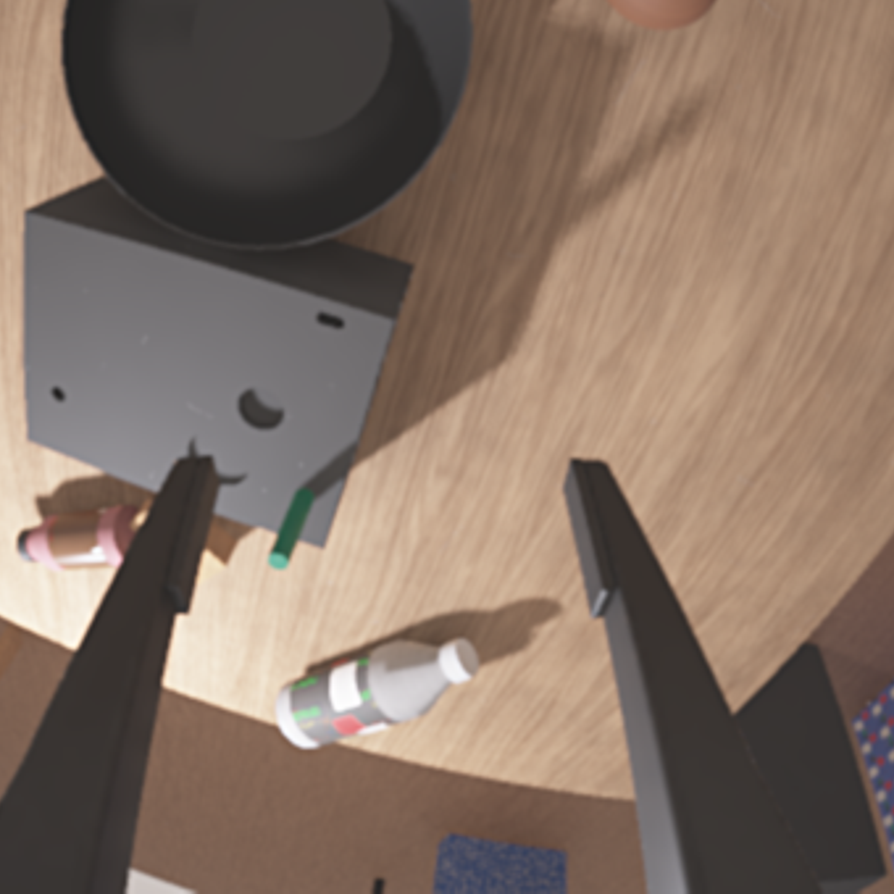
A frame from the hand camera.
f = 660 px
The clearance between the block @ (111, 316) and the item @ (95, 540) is 3 in.
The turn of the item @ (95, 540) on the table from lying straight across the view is 15°.
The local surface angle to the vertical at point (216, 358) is 90°.
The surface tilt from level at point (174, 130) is 43°.
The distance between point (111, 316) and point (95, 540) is 8 in.
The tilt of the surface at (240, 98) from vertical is 90°.
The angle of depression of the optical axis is 56°.
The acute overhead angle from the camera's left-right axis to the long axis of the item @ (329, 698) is 37°.
